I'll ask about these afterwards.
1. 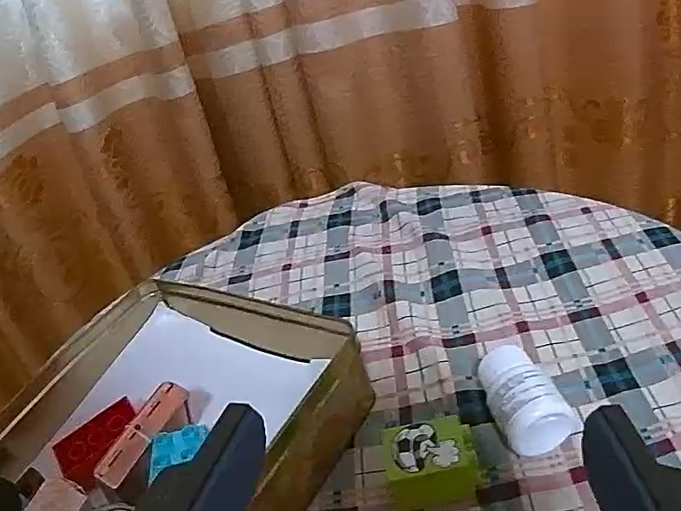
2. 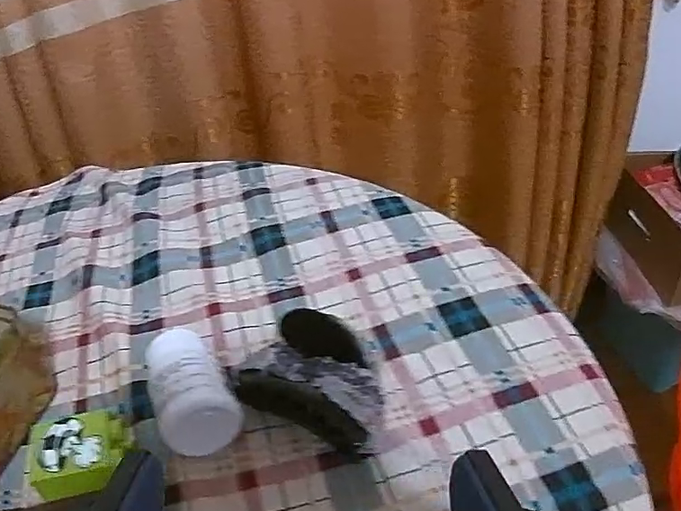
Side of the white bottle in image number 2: left.
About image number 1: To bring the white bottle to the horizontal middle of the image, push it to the left.
